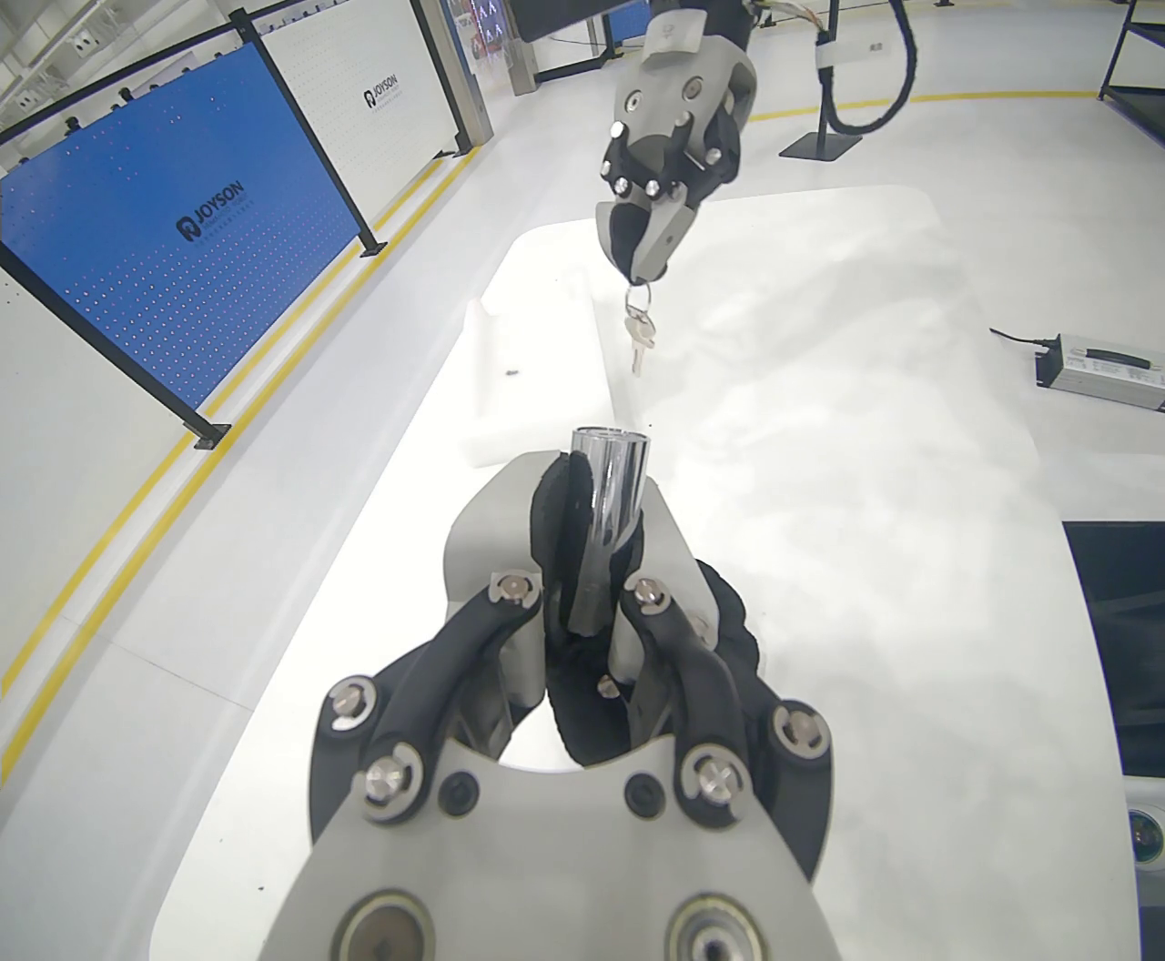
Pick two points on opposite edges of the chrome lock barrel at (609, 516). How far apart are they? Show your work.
True span ~ 4.9 cm
Endpoints: (607, 622), (611, 427)
Span in pixels = sqrt((611 - 607)**2 + (622 - 427)**2) = 195 px
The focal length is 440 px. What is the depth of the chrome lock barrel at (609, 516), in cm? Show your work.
Distance from the camera = focal length * true span / span in pixels = 440 * 4.9 / 195 = 11.1 cm
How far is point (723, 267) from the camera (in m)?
0.547
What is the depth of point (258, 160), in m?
1.926
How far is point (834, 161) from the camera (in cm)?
186.8
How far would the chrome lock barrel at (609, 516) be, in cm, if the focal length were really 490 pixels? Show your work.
Distance from the camera = focal length * true span / span in pixels = 490 * 4.9 / 195 = 12.3 cm
